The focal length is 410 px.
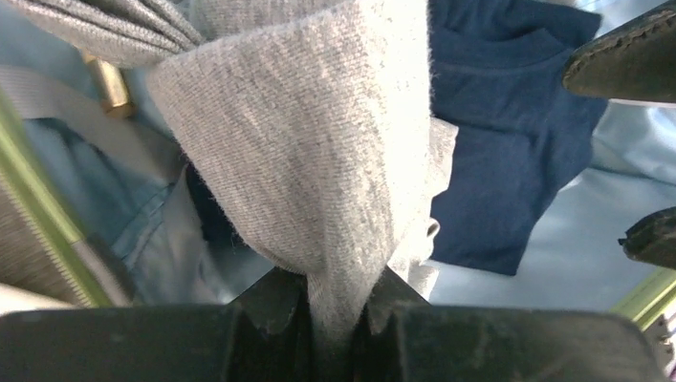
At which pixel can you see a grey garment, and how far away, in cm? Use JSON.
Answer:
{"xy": [316, 148], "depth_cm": 7.7}

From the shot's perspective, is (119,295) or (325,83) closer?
(325,83)

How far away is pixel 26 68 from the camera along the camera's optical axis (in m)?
0.188

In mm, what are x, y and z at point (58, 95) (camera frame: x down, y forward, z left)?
(-42, 183, 124)

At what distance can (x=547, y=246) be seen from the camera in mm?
359

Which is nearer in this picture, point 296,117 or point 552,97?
point 296,117

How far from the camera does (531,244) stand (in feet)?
1.192

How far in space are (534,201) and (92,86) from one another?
32.8cm

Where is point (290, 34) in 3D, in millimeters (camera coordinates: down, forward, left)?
(-27, 70, 8)

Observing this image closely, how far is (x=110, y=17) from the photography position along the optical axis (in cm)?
7.3

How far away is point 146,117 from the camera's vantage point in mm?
236

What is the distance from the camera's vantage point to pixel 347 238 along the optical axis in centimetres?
8.0

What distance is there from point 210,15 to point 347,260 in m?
0.056

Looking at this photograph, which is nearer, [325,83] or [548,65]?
[325,83]

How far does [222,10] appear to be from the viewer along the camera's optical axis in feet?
0.266

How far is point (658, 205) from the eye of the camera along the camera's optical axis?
350mm

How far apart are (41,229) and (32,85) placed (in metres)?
0.064

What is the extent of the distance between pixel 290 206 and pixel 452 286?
294 millimetres
